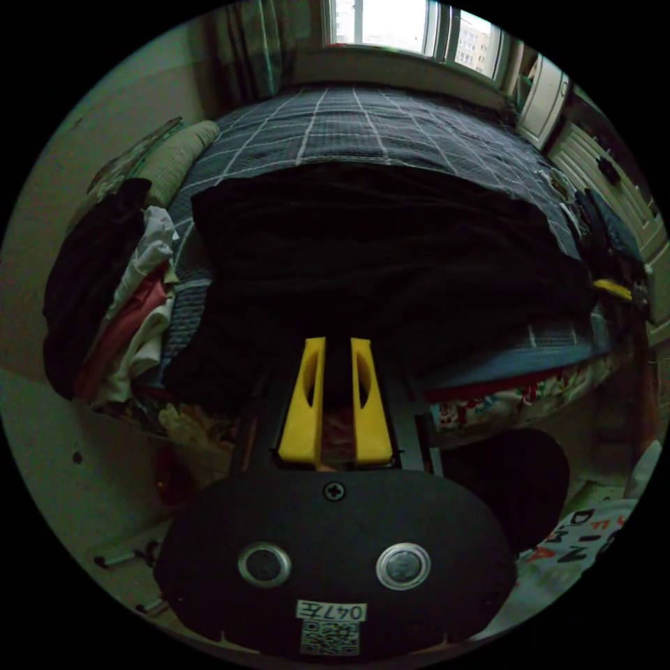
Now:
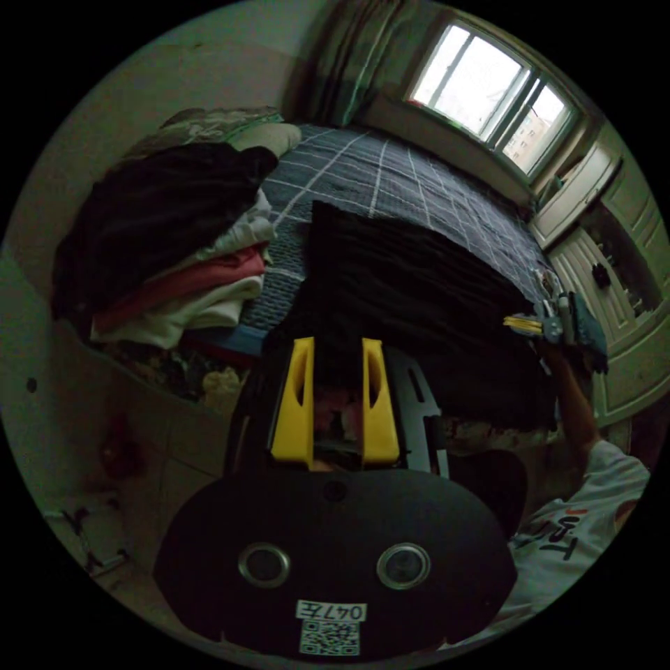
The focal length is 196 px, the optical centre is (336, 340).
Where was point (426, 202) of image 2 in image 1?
[375, 127]
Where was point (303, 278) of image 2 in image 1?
[210, 281]
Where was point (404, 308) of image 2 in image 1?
[333, 266]
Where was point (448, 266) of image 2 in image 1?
[411, 184]
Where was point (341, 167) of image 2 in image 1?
[266, 133]
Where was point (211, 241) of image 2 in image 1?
[112, 297]
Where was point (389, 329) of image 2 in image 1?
[306, 308]
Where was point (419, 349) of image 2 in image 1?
[371, 319]
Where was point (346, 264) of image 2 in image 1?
[241, 244]
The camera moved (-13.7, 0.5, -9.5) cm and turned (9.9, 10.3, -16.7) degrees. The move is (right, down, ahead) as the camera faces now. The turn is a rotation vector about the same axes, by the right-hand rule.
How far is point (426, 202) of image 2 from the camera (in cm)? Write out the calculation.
Same point in image 1: (375, 127)
Lens distortion: too large to triangulate
Depth: about 62.9 cm
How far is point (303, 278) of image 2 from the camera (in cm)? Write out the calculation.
Same point in image 1: (210, 281)
Lens distortion: too large to triangulate
Depth: about 31.4 cm
